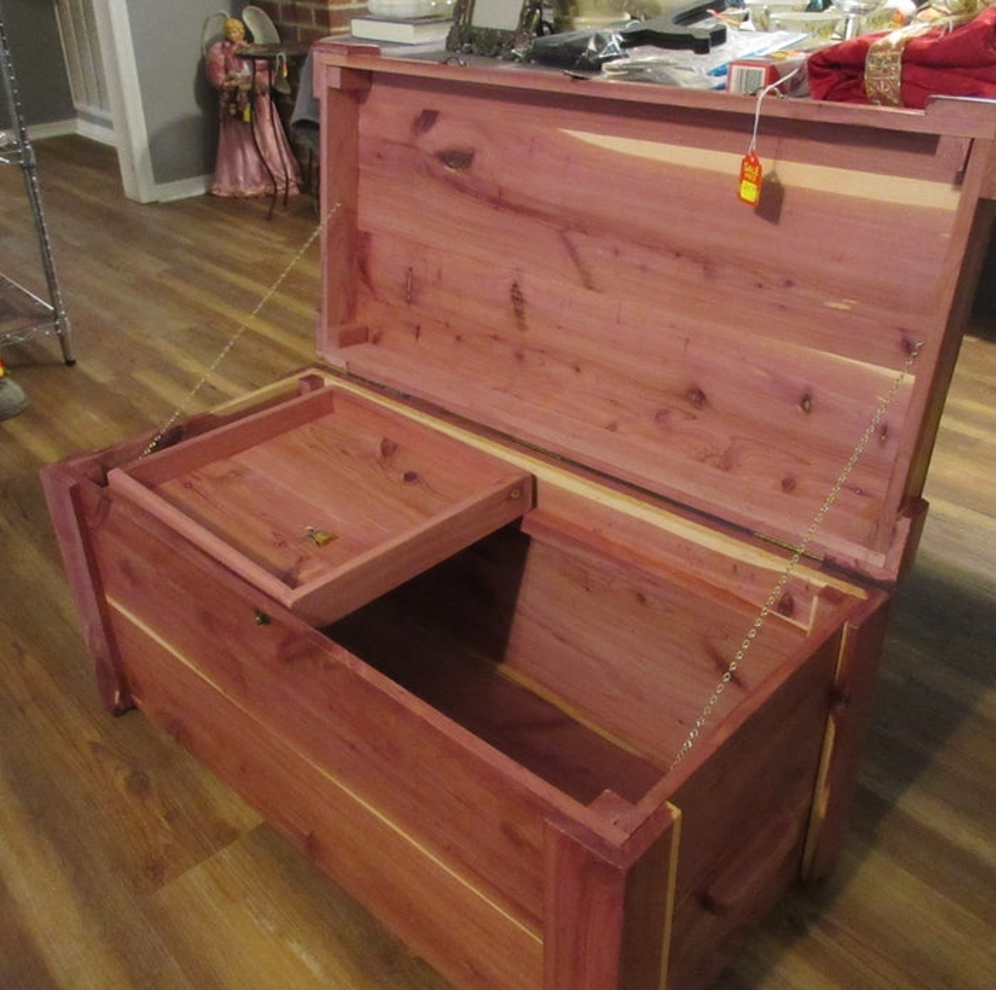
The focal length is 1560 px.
Compute the depth of the removable cedar tray at column 327, row 498 in camera coordinates.
Options: 2.11m | 3.49m | 1.27m
2.11m

Which of the two, the white book at column 401, row 29 or pixel column 410, row 629, is further from the camera?
Options: pixel column 410, row 629 | the white book at column 401, row 29
the white book at column 401, row 29

I wonder if pixel column 855, row 51 is further away from the camera than pixel column 936, row 785.
Options: No | Yes
No

Quick one: depth of pixel column 639, row 292?
Options: 1.05m | 0.30m | 1.98m | 0.56m
1.98m

In the actual world, the removable cedar tray at column 327, row 498 is how far from the white book at column 401, row 29?
Options: 1.45m | 3.03m
1.45m

